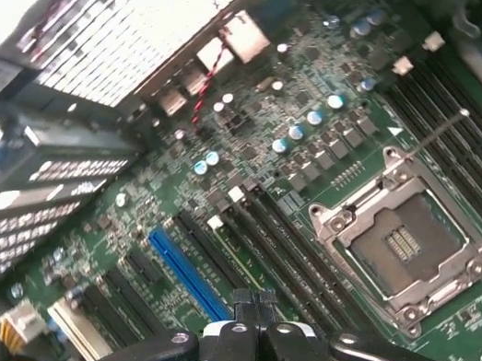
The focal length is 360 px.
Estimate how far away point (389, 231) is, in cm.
21.6
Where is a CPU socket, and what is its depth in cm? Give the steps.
Location: (400, 239)
Endpoints: (360, 189), (450, 300)
Size in the image = sqrt((450 - 360)**2 + (300 - 189)**2) = 143 px
Real size ~ 8.4 cm
Distance from the camera = focal length * real size / size in the image = 360 * 8.4 / 143 = 21.1 cm
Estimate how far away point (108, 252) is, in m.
0.241
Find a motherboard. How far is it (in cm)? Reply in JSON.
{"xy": [346, 175], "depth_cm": 21.9}
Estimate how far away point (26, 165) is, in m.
0.131
